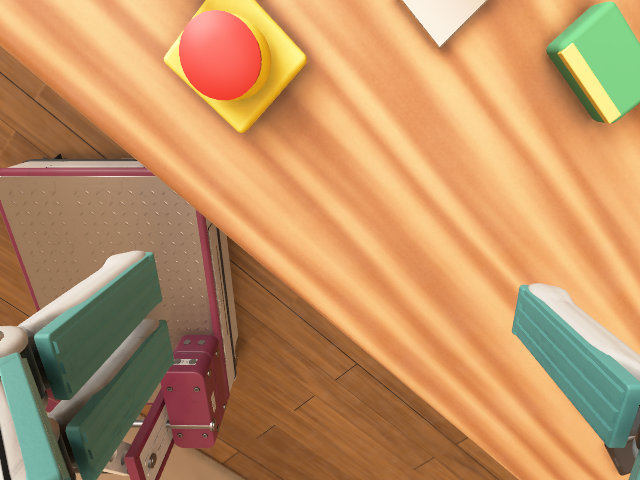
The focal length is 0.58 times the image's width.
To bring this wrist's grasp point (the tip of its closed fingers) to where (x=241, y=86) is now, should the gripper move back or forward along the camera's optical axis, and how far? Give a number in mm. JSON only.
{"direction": "forward", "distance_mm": 153}

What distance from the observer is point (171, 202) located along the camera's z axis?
96.0cm

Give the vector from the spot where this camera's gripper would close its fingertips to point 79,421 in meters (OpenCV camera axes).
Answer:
(-0.064, 0.020, -0.039)

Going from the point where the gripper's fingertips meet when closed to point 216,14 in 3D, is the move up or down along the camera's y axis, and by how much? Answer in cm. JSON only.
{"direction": "up", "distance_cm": 18.3}

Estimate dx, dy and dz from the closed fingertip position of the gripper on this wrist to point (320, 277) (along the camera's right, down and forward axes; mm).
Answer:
(-5, 19, 302)

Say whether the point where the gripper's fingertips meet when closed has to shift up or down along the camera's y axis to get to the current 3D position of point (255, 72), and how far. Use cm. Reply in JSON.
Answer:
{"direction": "up", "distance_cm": 14.8}

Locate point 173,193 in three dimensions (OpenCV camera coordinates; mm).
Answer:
(-369, -117, 950)

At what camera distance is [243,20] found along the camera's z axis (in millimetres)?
288

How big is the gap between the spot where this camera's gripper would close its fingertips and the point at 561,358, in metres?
0.067

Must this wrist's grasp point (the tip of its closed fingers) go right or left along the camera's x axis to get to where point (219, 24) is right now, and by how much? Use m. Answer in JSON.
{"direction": "left", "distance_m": 0.077}

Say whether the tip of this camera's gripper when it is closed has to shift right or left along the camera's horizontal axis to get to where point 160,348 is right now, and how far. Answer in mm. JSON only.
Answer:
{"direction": "left", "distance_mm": 61}

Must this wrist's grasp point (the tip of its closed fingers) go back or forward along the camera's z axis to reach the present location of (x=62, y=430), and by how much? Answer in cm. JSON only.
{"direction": "back", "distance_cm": 3.6}

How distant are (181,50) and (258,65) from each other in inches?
2.23

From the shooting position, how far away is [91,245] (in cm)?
101.3

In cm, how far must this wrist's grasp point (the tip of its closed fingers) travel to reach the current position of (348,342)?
134.9

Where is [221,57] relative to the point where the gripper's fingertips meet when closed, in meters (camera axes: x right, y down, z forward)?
(-0.077, -0.156, 0.142)

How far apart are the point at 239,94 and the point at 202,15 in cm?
5.7

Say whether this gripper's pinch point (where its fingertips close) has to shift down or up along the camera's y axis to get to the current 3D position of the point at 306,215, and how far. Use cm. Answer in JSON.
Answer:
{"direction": "up", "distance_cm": 5.0}

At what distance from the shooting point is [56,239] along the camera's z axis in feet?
3.306

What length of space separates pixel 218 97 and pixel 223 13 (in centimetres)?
5.6
